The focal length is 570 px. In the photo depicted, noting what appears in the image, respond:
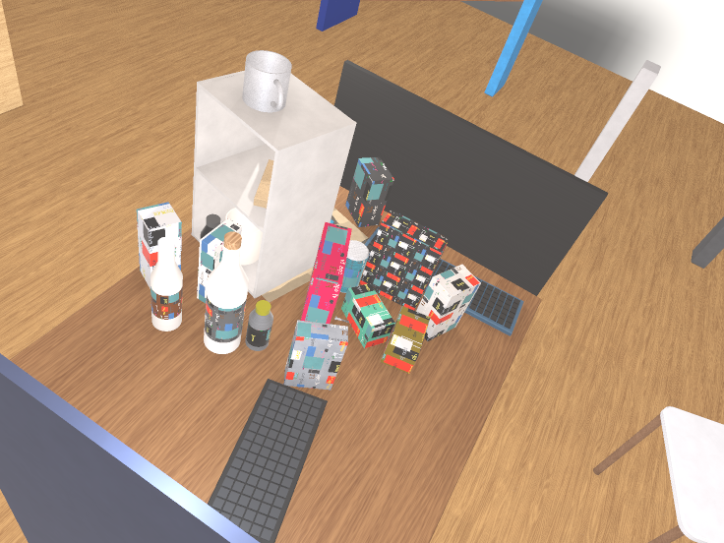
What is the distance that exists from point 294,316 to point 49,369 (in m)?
0.494

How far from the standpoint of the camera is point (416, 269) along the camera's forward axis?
130.7 centimetres

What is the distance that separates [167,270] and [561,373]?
1.929m

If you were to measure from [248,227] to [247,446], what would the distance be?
21.55 inches

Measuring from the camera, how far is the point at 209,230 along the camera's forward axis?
4.031ft

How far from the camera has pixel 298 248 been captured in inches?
51.27

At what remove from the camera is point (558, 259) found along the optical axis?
172.9 cm

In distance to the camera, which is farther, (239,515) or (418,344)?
(418,344)

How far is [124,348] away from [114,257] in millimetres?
1335

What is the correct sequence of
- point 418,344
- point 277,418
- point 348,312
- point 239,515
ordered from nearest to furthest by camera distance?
point 239,515 < point 277,418 < point 418,344 < point 348,312

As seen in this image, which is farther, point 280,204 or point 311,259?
point 311,259

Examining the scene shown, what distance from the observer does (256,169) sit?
128.9cm

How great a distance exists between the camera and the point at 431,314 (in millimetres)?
1297

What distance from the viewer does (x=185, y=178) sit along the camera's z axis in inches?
109.15

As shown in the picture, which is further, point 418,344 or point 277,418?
point 418,344

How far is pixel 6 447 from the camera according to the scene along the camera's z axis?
101.9 centimetres

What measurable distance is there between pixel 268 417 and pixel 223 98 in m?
0.613

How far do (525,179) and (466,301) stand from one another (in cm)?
52.1

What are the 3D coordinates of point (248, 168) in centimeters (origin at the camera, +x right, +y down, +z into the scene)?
(-25.4, -23.0, 128.4)

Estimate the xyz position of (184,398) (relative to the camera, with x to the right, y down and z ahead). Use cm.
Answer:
(-34.1, 24.4, 109.9)

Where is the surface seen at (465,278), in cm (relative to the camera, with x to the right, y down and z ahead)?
(23.1, 1.6, 127.4)

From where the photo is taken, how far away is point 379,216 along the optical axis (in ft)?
5.115

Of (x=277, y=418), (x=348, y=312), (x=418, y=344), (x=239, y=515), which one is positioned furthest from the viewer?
(x=348, y=312)
